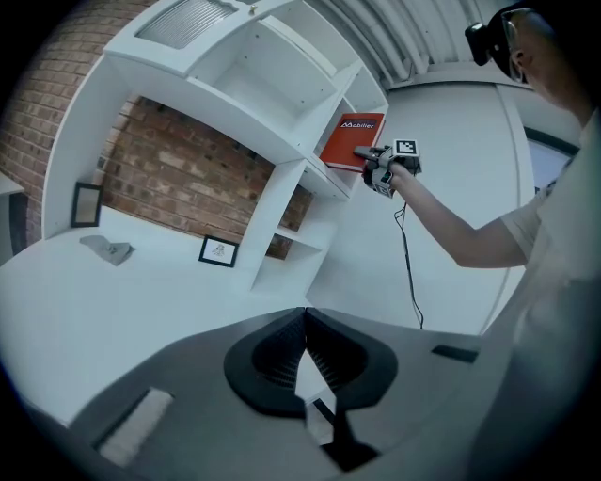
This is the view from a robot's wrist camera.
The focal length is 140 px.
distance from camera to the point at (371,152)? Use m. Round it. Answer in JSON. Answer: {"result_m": 0.34}
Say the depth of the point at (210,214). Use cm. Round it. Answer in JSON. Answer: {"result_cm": 58}
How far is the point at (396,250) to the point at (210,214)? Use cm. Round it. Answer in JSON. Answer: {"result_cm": 98}
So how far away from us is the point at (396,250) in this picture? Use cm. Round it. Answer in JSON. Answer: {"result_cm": 72}
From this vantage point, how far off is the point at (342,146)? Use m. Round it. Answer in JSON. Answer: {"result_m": 0.42}
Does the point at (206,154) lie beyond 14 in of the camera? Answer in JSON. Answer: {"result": true}
